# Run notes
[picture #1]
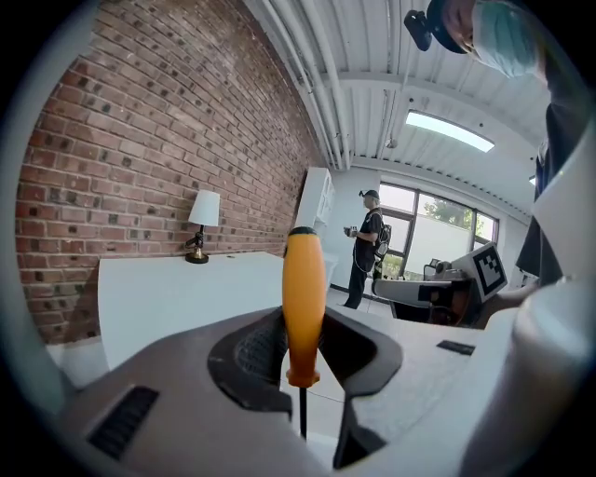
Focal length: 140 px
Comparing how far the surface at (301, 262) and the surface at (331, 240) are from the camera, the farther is the surface at (331, 240).
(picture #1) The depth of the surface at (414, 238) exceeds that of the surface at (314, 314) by 104.5 inches.
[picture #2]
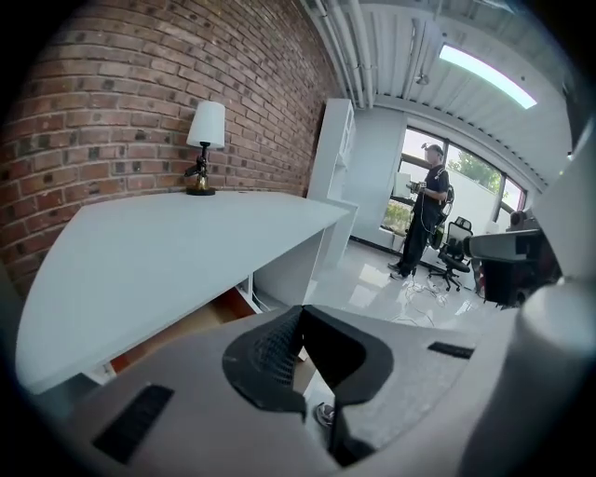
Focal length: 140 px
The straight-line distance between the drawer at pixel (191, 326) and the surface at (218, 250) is 8.9 inches.
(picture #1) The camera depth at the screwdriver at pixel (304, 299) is 3.0 inches.
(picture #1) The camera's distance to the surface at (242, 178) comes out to 37.5 inches.
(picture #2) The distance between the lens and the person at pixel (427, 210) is 56.1 inches.
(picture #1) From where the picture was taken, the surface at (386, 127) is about 67.6 inches away.
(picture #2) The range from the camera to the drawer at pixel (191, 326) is 9.4 inches.
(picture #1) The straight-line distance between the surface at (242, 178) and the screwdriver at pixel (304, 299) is 42.6 inches.
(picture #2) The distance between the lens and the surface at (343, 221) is 63.1 inches.
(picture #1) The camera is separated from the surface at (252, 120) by 33.4 inches.
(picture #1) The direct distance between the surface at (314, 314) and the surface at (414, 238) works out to 147.3 inches.
